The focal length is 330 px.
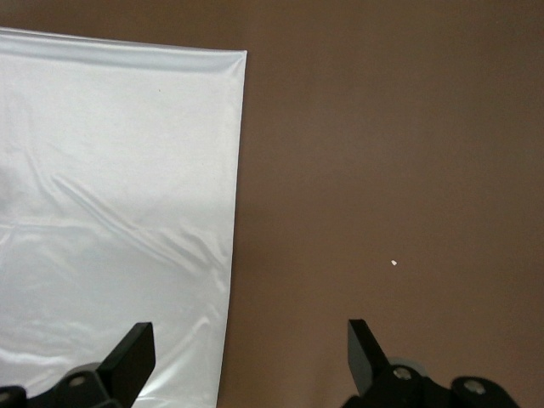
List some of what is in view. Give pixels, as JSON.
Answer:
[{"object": "cloth", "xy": [110, 212]}]

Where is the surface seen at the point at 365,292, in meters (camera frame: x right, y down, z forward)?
(0.161, 0.154, 0.577)

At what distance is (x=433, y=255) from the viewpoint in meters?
0.568

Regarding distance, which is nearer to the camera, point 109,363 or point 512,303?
point 109,363

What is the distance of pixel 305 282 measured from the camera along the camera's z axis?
1.913 ft

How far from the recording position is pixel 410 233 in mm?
564

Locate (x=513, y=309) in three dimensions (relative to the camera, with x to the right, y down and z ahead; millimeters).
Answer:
(427, 186, 580)

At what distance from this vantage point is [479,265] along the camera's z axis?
0.571 metres

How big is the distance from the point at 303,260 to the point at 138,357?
462 millimetres

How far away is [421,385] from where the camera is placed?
0.099 m

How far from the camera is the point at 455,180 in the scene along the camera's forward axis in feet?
1.809

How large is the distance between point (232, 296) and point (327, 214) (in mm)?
224

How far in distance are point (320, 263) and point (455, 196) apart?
256 millimetres

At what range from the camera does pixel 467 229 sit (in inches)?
22.23

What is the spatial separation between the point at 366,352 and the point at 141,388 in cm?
9.3

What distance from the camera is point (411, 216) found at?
0.561 m

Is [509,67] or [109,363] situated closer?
[109,363]
